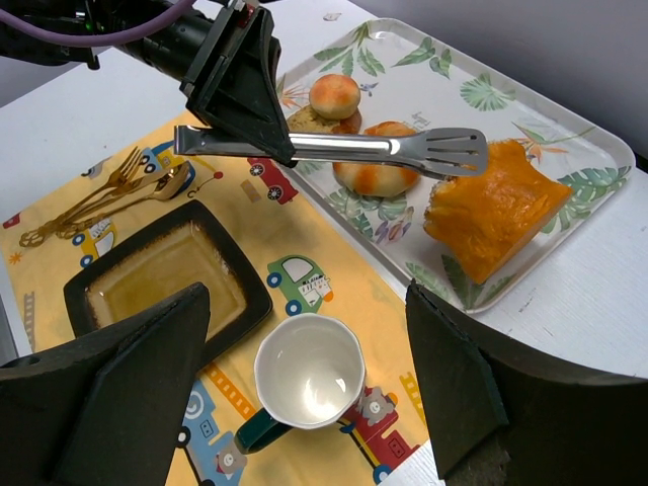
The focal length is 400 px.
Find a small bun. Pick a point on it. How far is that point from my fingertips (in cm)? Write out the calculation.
Where the fingertips would meet: at (307, 293), depth ≈ 14.9 cm
Small bun: at (334, 96), depth ≈ 49.4 cm
Forward = object depth − fingertip depth = 49.4 − 14.9 = 34.5 cm
Right of the fingertips ≈ 1.9 cm
Down from the fingertips ≈ -20.7 cm
Distance = √(forward² + right² + down²) = √(34.5² + 1.9² + (-20.7)²) = 40.3 cm
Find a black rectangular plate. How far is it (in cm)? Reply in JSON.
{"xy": [194, 212], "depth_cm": 48.9}
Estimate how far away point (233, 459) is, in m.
0.368
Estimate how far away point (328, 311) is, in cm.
42.5
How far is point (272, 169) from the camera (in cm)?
53.3
